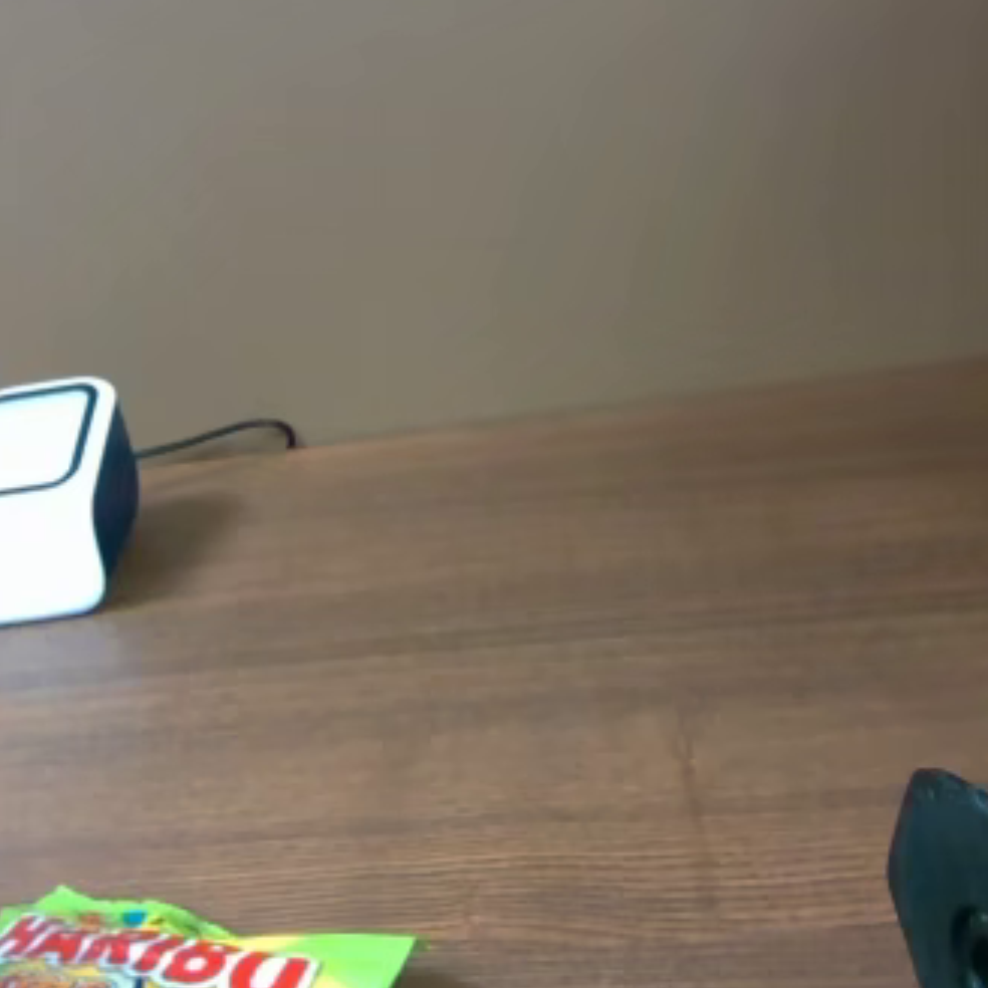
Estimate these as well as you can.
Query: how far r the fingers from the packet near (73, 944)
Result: Approximately 22.5cm.
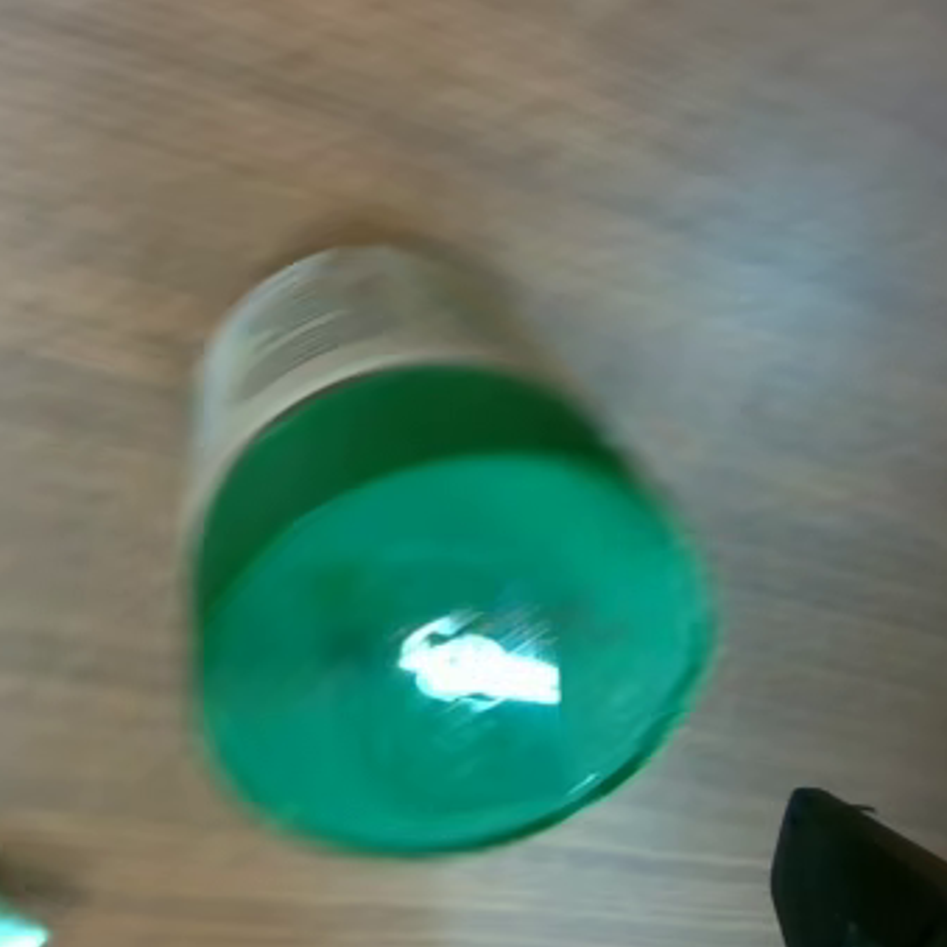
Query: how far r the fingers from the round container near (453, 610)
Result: Approximately 2.6cm.
